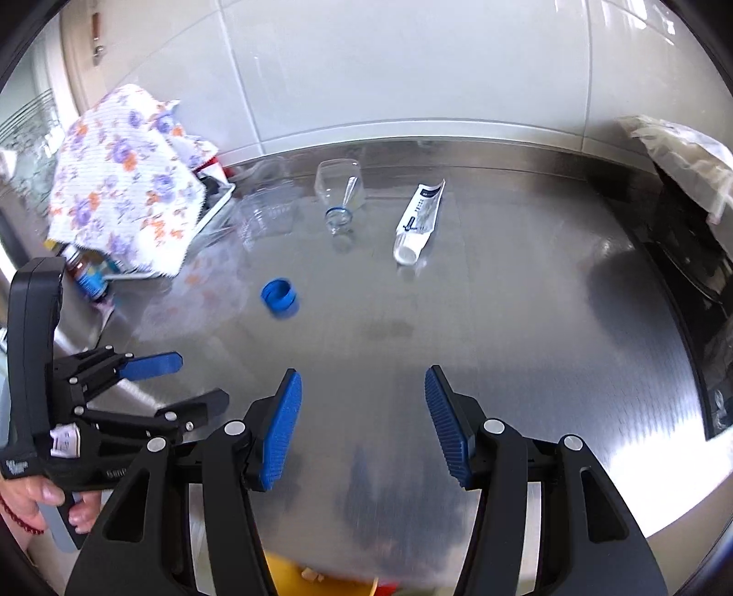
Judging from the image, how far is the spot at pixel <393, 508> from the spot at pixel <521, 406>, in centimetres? Roughly 11.0 cm.
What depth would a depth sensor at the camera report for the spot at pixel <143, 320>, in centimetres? Roughly 29.0 cm.
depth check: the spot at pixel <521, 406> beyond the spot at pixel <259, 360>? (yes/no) No.
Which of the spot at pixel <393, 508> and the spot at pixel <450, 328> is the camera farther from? The spot at pixel <450, 328>.
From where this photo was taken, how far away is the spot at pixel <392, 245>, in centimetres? Roughly 29.8 cm.
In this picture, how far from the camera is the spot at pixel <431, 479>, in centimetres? Roughly 14.7 cm.
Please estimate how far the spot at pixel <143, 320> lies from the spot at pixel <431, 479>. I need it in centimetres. Roughly 37.9 cm.
